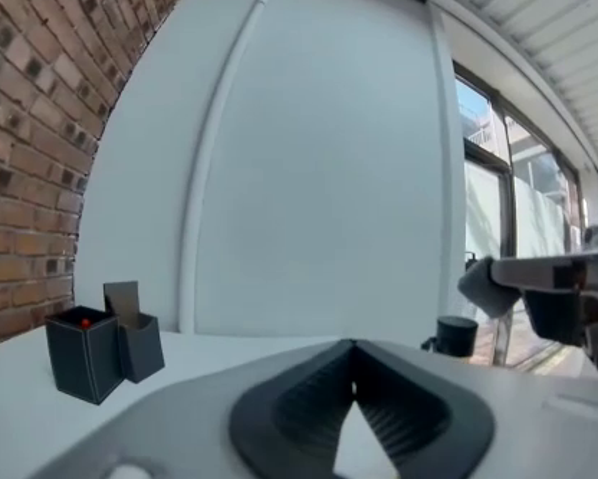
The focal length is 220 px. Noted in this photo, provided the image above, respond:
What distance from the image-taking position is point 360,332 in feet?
2.115

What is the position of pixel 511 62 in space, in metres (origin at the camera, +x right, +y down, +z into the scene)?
(1.492, -1.342, 0.822)

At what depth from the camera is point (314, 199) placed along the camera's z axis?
0.643 m

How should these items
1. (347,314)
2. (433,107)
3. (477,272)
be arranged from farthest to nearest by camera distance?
(433,107), (347,314), (477,272)

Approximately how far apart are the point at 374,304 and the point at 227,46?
102.9 centimetres

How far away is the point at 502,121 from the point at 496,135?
0.141 metres

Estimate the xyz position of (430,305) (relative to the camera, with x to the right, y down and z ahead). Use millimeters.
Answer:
(477, 253, 686)

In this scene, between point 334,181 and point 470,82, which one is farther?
point 470,82

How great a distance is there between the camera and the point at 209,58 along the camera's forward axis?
23.76 inches

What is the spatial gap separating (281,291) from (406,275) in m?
0.421

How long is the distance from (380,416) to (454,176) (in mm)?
902

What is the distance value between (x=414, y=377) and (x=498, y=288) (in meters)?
0.167

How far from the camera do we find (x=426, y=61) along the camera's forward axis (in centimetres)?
74.5

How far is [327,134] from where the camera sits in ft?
2.156

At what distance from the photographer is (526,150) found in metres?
1.189

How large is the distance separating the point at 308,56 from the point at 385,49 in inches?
15.18

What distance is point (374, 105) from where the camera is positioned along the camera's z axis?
0.687 meters

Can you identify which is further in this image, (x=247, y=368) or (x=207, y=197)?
(x=207, y=197)

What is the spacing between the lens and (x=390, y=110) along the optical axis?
69.7 centimetres

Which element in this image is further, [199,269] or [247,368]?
[199,269]

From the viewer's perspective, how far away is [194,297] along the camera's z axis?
0.583m

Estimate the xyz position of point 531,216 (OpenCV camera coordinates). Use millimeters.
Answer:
(1894, -184, 1156)

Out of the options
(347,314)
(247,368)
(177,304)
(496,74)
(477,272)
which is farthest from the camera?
(496,74)
